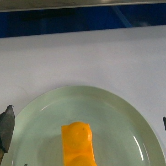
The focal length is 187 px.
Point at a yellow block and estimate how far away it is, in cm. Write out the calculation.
Location: (79, 152)
Edge pixels: (62, 154), (93, 151)
Size in the image = √((93 − 62)² + (154 − 151)²) = 31 px
Physical size ≈ 2.8 cm
Depth = focal length × physical size ÷ size in the image = 187 × 2.8 ÷ 31 = 16.9 cm
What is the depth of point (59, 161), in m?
0.212
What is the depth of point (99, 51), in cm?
31.8
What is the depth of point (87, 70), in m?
0.293
